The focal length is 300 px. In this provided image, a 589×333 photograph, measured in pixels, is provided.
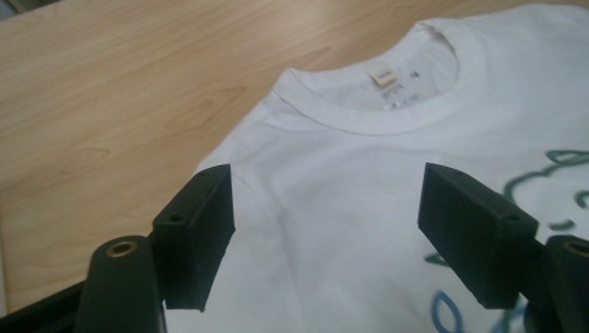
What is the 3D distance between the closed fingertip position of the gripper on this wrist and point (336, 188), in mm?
65

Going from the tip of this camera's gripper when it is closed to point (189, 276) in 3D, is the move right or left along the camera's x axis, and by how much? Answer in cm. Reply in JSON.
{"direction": "left", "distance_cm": 3.4}

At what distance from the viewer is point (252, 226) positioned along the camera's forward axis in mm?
168

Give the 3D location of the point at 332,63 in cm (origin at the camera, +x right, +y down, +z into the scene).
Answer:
(2.8, -7.7, 22.2)

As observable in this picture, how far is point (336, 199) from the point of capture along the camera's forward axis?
0.17m

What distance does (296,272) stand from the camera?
0.513ft

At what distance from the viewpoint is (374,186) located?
176mm

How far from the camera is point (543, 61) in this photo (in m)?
0.21

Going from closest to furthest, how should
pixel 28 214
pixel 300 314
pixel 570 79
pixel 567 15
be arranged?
pixel 300 314 → pixel 28 214 → pixel 570 79 → pixel 567 15

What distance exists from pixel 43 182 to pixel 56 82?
87 millimetres

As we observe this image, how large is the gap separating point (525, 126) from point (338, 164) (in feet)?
0.40

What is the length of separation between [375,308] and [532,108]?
0.17 meters

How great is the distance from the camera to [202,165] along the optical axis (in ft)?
0.62

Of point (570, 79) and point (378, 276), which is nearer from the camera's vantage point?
point (378, 276)

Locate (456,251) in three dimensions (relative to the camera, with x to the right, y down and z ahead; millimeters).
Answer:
(44, 23, 82)

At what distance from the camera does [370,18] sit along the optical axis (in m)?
0.24

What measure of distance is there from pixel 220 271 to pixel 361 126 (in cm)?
12.1

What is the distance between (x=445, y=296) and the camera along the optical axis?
148 mm

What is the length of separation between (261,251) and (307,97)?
0.11 m

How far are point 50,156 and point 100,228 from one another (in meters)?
0.07

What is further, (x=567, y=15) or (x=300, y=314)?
(x=567, y=15)

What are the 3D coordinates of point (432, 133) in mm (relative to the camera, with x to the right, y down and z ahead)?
(87, -21, 190)

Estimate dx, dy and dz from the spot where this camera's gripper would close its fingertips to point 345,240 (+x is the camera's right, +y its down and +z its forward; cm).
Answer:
(1.7, 3.3, 4.9)

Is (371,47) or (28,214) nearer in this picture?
(28,214)

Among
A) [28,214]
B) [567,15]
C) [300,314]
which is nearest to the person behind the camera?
[300,314]

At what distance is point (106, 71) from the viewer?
230mm

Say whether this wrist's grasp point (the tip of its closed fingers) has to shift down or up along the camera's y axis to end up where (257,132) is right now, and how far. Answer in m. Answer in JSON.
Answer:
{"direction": "up", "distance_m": 0.030}
